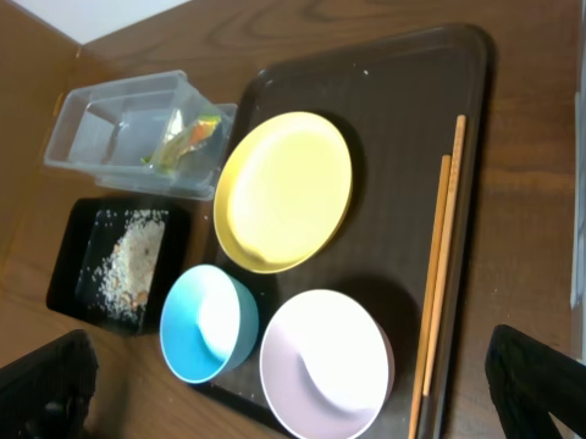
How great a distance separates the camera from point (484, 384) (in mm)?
294

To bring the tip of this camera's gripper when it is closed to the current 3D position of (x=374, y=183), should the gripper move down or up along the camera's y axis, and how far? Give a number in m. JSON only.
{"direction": "up", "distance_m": 0.070}

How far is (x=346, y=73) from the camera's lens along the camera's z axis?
0.445 m

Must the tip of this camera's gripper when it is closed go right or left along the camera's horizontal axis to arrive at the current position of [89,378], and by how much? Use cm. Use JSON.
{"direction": "left", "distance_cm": 4.6}

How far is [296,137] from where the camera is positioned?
456 mm

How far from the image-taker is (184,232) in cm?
52.2

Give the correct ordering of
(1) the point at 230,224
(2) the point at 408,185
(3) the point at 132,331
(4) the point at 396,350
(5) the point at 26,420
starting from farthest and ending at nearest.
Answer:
(3) the point at 132,331 → (1) the point at 230,224 → (2) the point at 408,185 → (4) the point at 396,350 → (5) the point at 26,420

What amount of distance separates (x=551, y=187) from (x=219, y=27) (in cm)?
53.0

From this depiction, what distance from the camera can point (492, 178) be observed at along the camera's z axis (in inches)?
12.99

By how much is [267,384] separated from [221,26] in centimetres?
53.6

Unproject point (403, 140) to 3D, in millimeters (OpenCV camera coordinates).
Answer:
(106, -76, 384)

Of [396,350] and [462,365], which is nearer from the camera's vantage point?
[462,365]

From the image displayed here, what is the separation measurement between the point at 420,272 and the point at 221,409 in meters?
0.255

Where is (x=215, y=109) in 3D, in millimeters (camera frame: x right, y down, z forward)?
(-101, -145, 515)

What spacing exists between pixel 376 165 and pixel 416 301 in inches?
5.41

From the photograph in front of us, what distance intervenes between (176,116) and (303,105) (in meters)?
0.150

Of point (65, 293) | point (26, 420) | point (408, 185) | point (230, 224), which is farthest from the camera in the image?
point (65, 293)

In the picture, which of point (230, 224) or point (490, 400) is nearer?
point (490, 400)

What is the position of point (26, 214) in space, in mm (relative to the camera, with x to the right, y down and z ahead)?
(-593, -12, 860)

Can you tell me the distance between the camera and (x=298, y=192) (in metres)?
0.438

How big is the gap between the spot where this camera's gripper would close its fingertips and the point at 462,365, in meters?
0.261

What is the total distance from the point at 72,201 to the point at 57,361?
77.1 centimetres

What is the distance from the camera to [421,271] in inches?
13.40

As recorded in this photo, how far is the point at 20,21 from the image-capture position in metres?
0.850

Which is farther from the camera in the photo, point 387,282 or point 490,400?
point 387,282

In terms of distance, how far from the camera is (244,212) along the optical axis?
0.476m

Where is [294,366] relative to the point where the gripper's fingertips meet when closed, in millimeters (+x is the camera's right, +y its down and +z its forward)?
(4, 100, 269)
